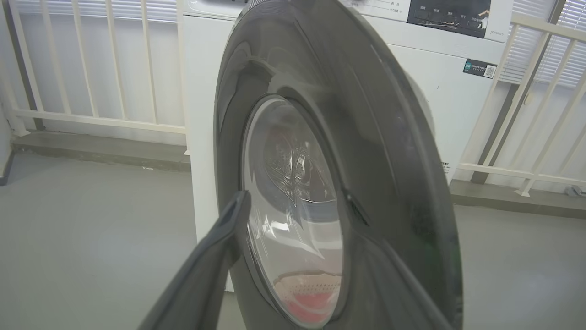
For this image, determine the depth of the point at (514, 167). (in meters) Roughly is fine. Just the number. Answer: 1.42
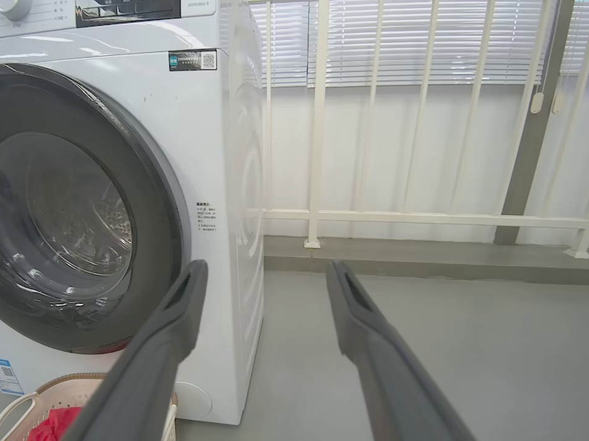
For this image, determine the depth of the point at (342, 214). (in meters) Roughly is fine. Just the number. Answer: 1.34
